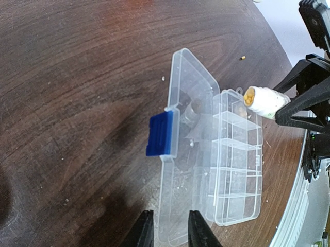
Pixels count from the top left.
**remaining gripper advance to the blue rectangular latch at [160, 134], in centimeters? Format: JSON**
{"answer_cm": 2}

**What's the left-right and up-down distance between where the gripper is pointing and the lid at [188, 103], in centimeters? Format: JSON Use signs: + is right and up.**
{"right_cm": 1, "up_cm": 5}

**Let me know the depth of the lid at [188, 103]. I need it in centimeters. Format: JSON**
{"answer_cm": 11}

